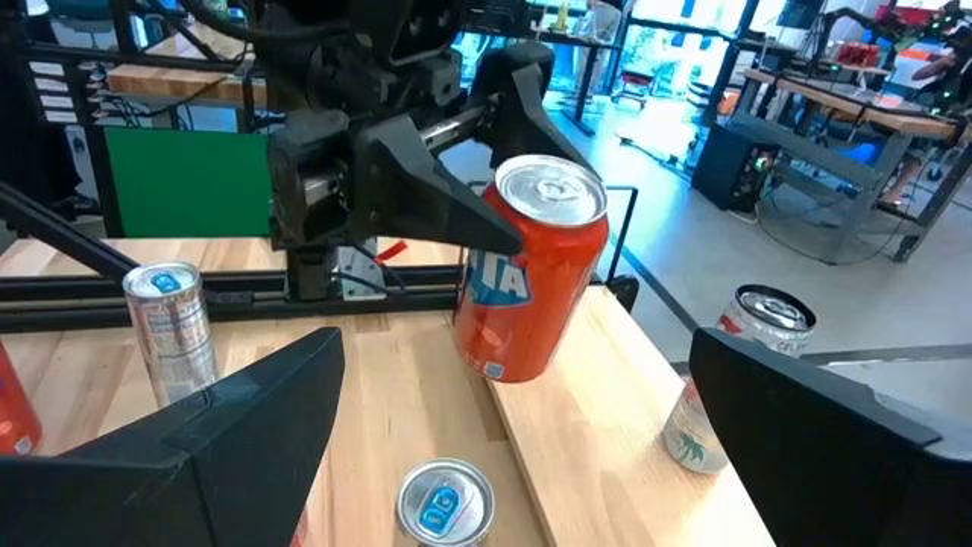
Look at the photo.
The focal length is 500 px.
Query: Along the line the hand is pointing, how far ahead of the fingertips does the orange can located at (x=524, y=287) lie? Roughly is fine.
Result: about 12cm
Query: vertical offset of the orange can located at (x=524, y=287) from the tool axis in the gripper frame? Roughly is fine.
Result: down by 3cm
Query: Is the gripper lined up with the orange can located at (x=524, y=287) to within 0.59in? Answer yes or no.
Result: no
